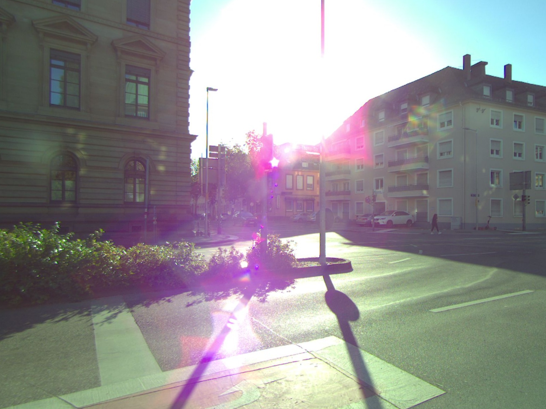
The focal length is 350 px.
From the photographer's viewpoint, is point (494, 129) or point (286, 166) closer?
point (494, 129)

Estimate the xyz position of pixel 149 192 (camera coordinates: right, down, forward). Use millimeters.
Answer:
(-6876, -622, 19159)

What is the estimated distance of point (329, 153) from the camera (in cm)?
4759

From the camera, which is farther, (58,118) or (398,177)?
(398,177)

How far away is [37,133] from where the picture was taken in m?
16.4

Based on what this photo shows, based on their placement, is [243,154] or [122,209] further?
[243,154]

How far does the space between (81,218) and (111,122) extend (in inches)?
201

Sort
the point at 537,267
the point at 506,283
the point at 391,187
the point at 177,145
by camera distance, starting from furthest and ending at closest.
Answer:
the point at 391,187, the point at 177,145, the point at 537,267, the point at 506,283

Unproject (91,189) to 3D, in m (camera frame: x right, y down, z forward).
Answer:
(-9.34, -0.76, 17.61)

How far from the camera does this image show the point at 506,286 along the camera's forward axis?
6722 mm

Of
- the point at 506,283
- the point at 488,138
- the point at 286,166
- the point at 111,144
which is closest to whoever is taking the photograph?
the point at 506,283

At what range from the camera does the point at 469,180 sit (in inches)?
1235

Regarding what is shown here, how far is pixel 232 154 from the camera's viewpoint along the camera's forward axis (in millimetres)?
52119

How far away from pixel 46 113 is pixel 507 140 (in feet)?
123

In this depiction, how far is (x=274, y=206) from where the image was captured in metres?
55.8

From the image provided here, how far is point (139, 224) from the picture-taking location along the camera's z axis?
18.8 metres

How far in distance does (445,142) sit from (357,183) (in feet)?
42.2

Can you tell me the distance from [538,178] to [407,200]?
12.8 metres

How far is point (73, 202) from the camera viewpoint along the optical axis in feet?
57.1

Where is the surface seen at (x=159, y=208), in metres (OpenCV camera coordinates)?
(-6.41, 0.21, 19.36)

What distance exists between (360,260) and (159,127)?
14323 mm

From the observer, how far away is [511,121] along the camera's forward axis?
33.7 metres

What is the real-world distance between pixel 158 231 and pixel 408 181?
2639 centimetres
